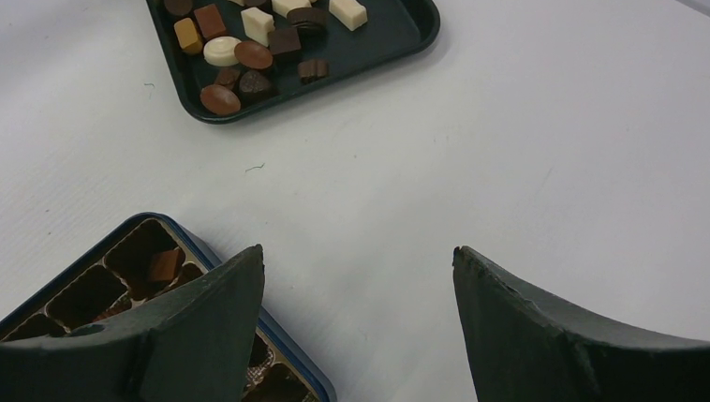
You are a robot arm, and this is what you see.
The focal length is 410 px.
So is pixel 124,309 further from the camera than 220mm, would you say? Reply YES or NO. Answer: YES
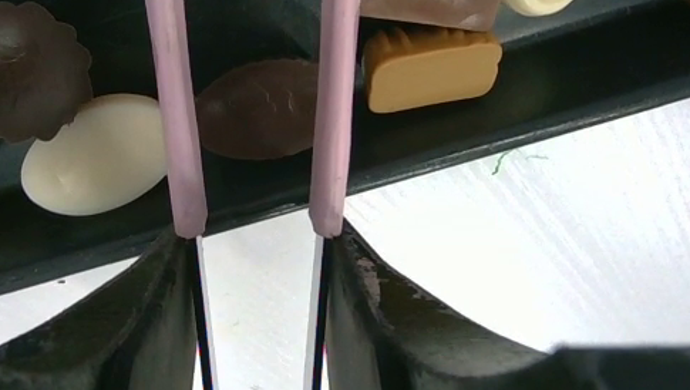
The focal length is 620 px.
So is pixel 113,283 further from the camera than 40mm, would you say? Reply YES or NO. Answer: YES
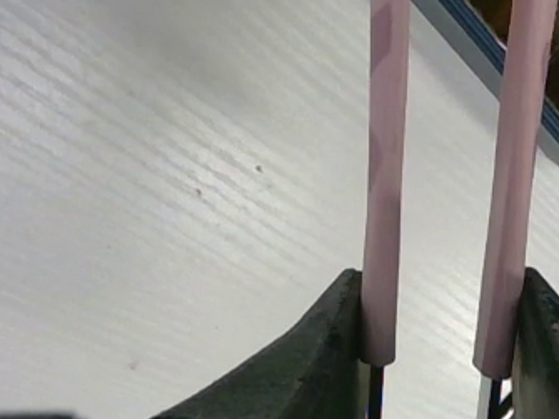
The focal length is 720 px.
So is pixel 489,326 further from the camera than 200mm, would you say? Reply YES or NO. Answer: NO
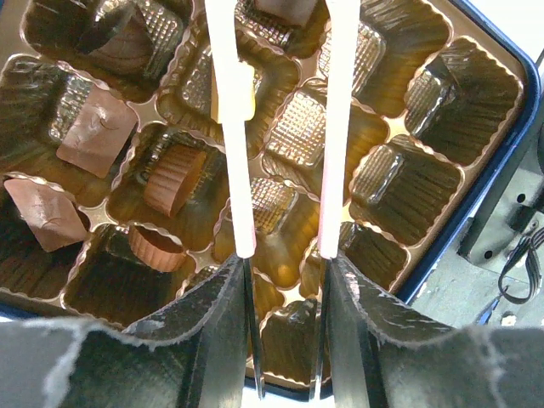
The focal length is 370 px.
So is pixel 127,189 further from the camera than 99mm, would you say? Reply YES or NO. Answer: YES
